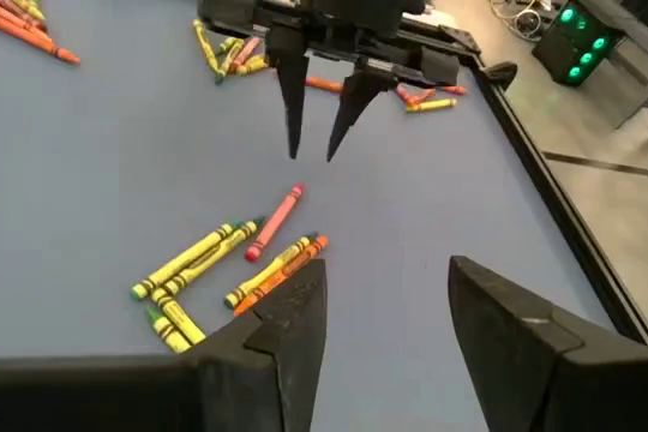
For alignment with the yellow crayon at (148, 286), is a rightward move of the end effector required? nope
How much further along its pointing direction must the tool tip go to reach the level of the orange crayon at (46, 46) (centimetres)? 27.8
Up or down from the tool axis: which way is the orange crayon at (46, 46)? up
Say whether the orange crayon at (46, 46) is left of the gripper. yep
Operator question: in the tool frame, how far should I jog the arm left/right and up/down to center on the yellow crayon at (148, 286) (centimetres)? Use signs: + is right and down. -13.5, 7.1
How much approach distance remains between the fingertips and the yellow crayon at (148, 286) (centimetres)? 11.5
